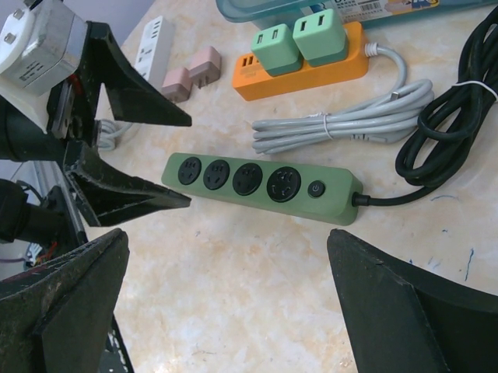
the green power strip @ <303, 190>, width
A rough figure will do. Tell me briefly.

Around 49 mm, I'd say.

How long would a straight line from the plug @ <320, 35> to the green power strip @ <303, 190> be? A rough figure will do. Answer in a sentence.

I'd say 145 mm.

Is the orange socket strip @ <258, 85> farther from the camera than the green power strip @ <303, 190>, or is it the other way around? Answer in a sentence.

The more distant is the orange socket strip.

